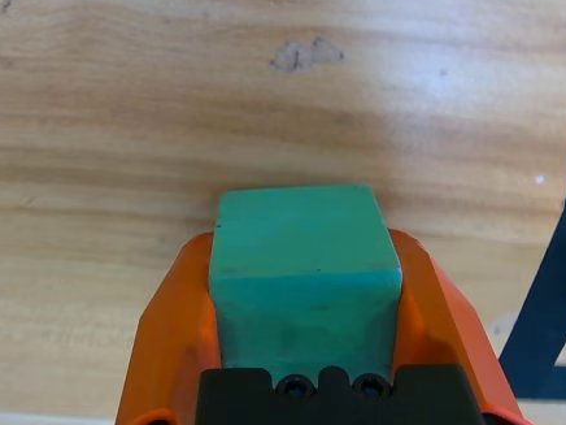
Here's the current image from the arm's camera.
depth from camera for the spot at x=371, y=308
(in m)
The spot at x=371, y=308 sits about 0.111 m away.
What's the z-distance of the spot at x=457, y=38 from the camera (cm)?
It's 12.2 cm away.
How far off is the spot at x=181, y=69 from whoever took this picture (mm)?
Somewhere near 126 mm.
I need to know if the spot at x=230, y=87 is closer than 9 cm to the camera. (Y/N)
N
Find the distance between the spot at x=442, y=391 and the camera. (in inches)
3.0 in, roughly.
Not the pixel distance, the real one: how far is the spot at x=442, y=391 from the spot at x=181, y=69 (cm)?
I get 9.3 cm.
